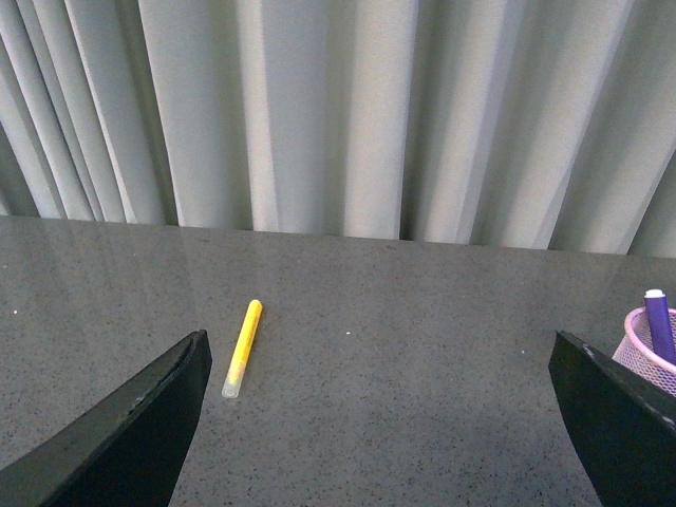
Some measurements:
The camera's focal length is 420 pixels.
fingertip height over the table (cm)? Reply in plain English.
The drop is 24.6 cm.
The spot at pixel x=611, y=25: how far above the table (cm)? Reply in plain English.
It's 31.3 cm up.
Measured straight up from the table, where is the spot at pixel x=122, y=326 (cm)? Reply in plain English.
It's 0.0 cm up.
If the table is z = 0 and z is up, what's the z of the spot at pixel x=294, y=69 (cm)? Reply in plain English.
Its height is 24.4 cm.
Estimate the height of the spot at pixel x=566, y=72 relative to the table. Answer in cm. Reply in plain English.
It's 25.9 cm up.
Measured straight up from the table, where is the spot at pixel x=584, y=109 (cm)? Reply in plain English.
Its height is 21.8 cm.
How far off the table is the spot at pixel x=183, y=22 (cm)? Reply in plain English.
Its height is 29.3 cm.
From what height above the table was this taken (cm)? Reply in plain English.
It's 31.6 cm up.
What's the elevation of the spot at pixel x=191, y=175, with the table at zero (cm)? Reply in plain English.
Its height is 9.3 cm.
